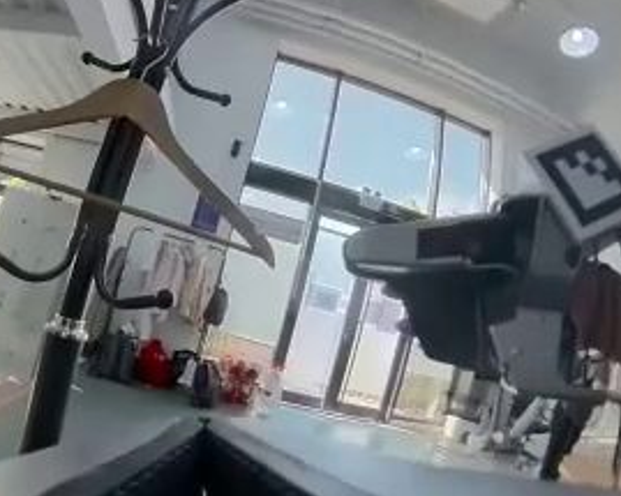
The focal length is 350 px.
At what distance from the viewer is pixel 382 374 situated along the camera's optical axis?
4608 mm

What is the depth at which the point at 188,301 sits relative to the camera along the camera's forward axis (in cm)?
330.7

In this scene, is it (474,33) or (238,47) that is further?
(474,33)

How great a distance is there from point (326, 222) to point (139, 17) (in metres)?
4.116

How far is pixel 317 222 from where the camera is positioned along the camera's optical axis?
14.545 feet

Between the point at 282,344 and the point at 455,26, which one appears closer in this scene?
the point at 282,344

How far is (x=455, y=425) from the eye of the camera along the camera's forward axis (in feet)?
14.725

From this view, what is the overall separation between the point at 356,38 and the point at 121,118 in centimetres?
494.9

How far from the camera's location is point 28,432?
12.06 inches

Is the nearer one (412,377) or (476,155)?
(412,377)

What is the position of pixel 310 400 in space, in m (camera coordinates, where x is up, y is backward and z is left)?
(-1.875, -4.203, -0.064)

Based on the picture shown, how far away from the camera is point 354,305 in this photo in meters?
4.546

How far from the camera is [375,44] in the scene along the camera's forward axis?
14.872 ft

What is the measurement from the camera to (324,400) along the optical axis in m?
4.270

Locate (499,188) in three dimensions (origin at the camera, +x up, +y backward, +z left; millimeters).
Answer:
(866, -5223, -2855)

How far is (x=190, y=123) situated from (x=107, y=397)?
3.105 metres

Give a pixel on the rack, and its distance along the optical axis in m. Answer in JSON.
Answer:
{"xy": [91, 254], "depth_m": 0.353}

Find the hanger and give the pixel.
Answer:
(128, 100)

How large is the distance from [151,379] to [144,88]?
3.331 metres
